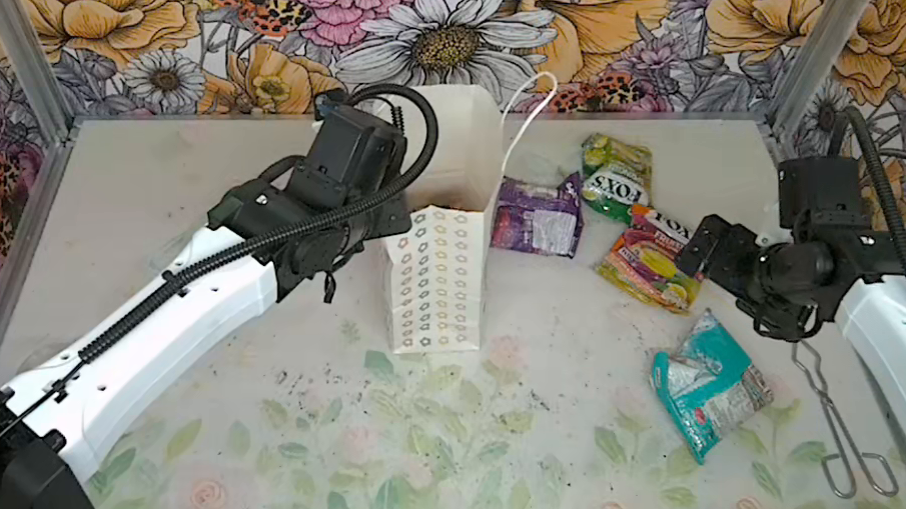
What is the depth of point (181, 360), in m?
0.50
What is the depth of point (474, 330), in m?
0.94
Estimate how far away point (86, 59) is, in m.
1.18
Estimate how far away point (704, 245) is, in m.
0.77
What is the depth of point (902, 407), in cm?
50.7
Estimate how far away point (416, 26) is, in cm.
113.7
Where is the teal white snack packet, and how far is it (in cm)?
(710, 386), 89.2 cm
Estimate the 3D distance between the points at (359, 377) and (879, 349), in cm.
58.2
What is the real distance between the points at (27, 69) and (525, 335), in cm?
83.7
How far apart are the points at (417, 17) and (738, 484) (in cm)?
74.2
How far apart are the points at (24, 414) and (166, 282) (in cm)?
11.5
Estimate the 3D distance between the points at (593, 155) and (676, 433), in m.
0.43
